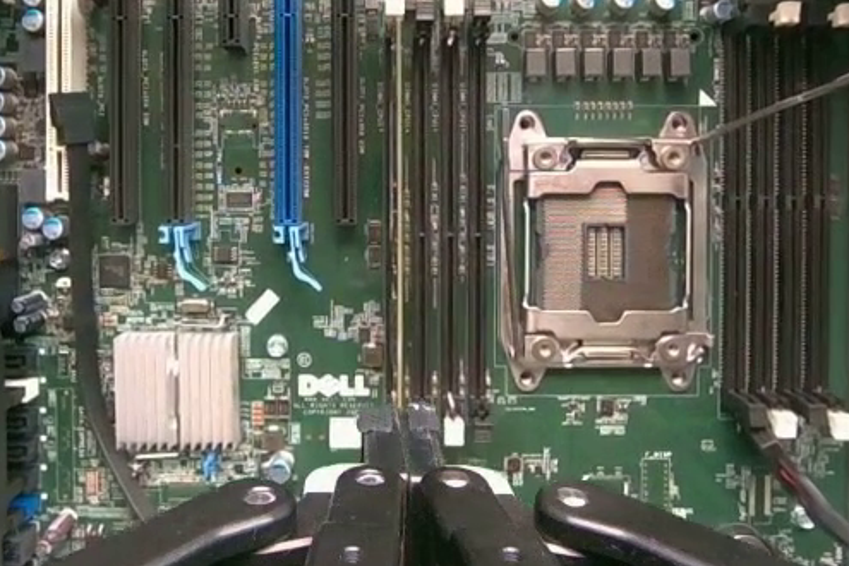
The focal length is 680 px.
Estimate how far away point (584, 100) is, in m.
0.25
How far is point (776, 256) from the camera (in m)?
0.25
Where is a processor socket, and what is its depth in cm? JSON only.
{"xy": [602, 222], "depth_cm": 24.7}
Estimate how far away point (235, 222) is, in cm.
25.3
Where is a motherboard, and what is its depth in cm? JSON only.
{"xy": [247, 33], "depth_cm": 25.2}
